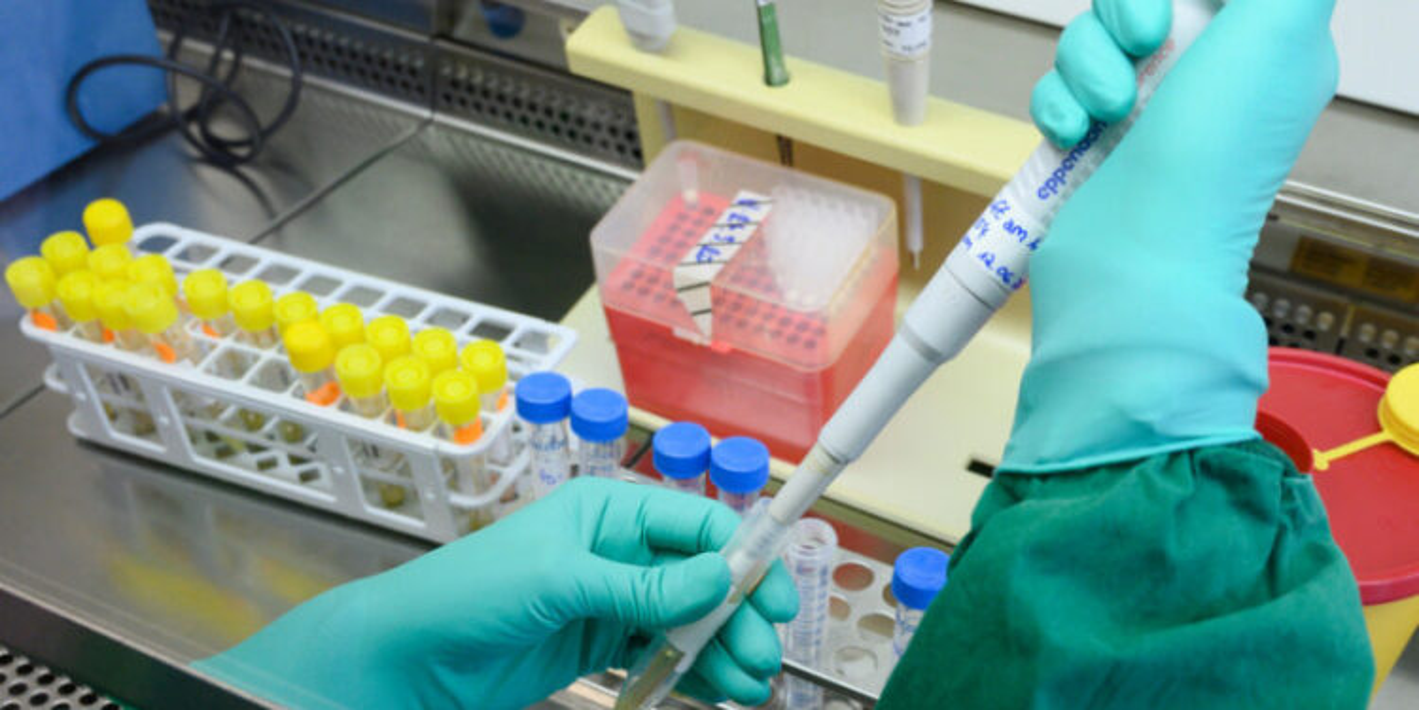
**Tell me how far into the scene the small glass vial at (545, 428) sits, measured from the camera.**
Around 65.5 centimeters

